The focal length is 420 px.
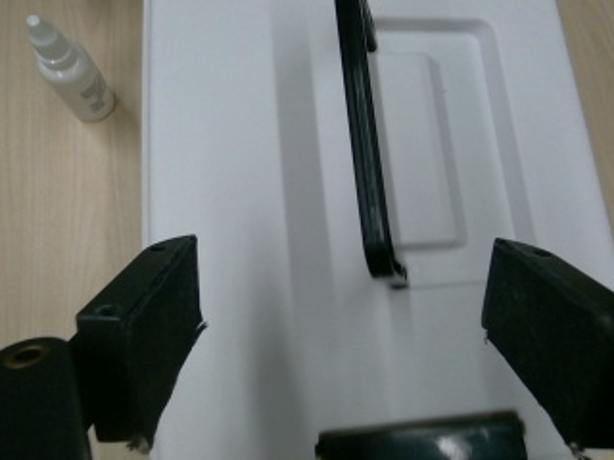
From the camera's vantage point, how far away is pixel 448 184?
0.509 ft

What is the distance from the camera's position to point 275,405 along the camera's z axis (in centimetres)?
13.2

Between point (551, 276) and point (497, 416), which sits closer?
point (551, 276)

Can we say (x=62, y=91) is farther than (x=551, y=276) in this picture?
Yes

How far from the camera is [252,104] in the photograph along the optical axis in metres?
0.154

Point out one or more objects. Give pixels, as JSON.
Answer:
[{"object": "handle", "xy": [363, 154]}]

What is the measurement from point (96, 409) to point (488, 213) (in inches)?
5.62

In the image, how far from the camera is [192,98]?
0.152 metres

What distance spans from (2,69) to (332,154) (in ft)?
0.909

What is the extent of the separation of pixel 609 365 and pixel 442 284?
0.081m

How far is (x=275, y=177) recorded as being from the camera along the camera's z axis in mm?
148

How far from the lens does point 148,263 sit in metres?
0.081

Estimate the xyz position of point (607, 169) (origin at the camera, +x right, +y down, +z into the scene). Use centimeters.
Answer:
(24.3, -4.9, 33.8)

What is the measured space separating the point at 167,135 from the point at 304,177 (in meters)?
0.051

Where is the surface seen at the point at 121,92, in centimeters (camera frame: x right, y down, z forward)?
(-13.4, -9.9, 29.7)

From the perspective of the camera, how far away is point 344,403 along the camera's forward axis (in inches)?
5.28

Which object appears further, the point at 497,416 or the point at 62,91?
the point at 62,91

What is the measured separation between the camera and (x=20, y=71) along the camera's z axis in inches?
11.46
